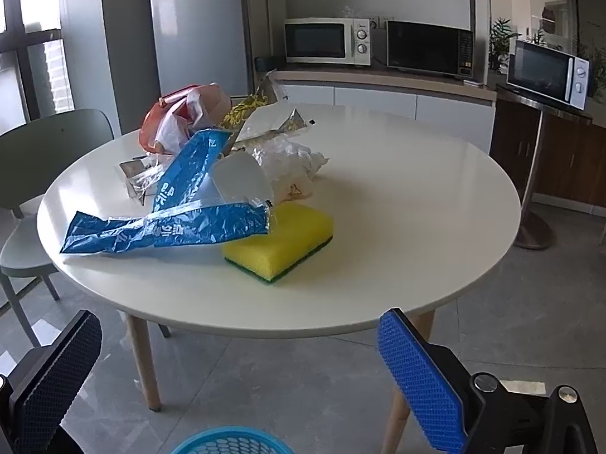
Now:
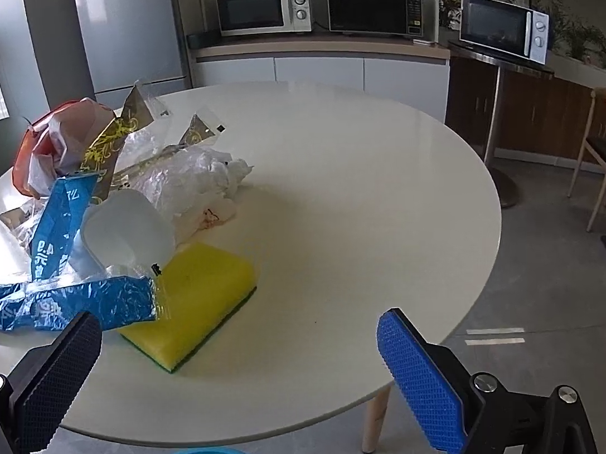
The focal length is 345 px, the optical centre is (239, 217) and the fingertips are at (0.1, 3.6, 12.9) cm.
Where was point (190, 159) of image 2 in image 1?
[281, 146]
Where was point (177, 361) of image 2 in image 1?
[276, 273]
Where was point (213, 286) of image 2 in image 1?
[304, 226]
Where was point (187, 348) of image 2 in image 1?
[283, 265]
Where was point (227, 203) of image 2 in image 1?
[308, 183]
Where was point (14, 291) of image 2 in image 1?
[128, 224]
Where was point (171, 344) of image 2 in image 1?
[276, 255]
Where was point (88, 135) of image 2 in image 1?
[214, 108]
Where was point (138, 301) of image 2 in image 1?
[256, 220]
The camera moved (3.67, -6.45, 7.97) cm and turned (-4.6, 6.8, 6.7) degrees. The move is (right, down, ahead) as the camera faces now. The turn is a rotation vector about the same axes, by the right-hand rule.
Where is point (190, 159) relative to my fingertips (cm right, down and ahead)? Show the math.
Same point in image 1: (281, 146)
Lens distortion: small
Without the rotation = (281, 146) rotated by (4.6, -6.8, -6.7) degrees = (230, 115)
Parallax in y = 115 - 159 = -44 px
Pixels from centre = 115 - 217 = -102 px
Depth = (focal length × move down - pixels from centre × move ahead) / parallax = (345 × (-6.45) - (-102) × 7.97) / (-44) = (-2225.25 - (-812.94)) / (-44) = -1412.31 / (-44) = 32.1 cm
Right of the camera = (x - centre x) × depth / focal length = (190 - 239) × 32.1 / 345 = -4.6 cm
Down from the camera = (y - centre y) × depth / focal length = (159 - 217) × 32.1 / 345 = -5.4 cm
Offset = (right, down, depth) - fingertips = (-4.6, -5.4, 32.1) - (0.1, 3.6, 12.9) = (-4.7, -9.0, 19.2) cm
If I closed now, would that point be between the fingertips? no
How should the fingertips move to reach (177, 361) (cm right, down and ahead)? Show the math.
Same point in image 1: (276, 273)
Lens distortion: too large to triangulate
Estimated depth ≈ 18.8 cm
Right of the camera ≈ -3.6 cm
Down from the camera ≈ 8.5 cm
Offset = (right, down, depth) - fingertips = (-3.6, 8.5, 18.8) - (0.1, 3.6, 12.9) = (-3.7, 4.9, 5.9) cm
If I closed now, would that point be between the fingertips? no
